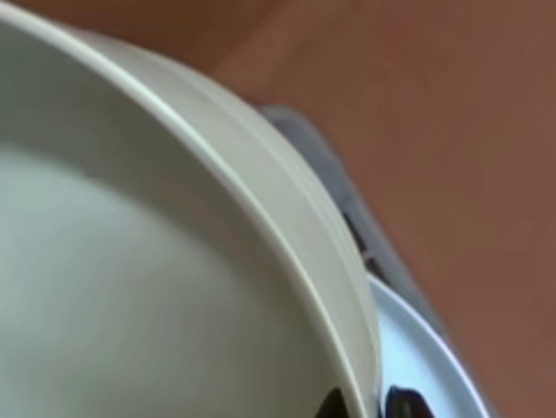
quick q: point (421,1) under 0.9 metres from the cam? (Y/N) Y.
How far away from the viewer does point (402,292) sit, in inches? 17.6 inches.
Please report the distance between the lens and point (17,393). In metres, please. Somewhere near 0.152 metres.
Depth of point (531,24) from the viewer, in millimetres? That's 385 millimetres.
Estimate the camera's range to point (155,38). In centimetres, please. 44.4 centimetres or so.
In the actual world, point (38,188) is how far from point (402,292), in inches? I'd say 13.1 inches.
